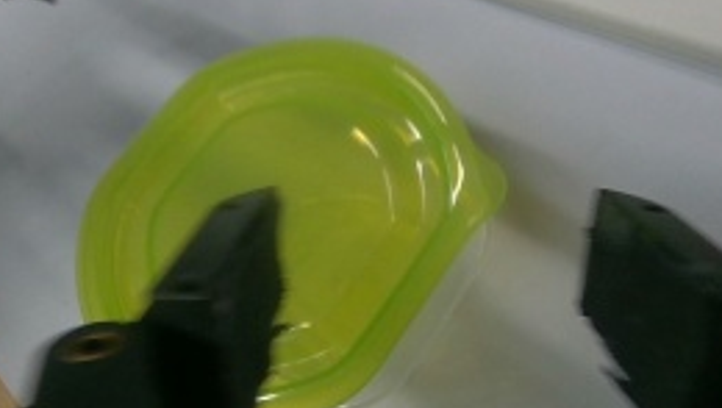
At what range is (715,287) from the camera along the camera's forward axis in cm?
7.1

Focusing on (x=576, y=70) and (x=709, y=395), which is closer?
(x=709, y=395)

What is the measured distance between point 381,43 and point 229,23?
0.269 feet

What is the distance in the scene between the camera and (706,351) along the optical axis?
2.76 inches

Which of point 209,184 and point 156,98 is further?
point 156,98

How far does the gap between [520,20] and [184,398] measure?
20.1 centimetres

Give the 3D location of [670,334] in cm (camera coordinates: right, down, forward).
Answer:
(4.0, 1.7, 7.7)

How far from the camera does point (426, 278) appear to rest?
0.13m

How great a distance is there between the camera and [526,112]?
21.1 centimetres

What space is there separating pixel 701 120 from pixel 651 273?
132mm

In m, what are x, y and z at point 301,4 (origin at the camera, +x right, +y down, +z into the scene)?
(-0.027, -0.091, 0.276)

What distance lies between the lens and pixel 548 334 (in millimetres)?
174

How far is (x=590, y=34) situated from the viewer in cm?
21.7

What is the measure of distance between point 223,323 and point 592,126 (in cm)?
16.4

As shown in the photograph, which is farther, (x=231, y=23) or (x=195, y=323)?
(x=231, y=23)

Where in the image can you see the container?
(287,209)

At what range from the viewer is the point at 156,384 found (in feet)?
0.23

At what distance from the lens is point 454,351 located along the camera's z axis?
0.18m
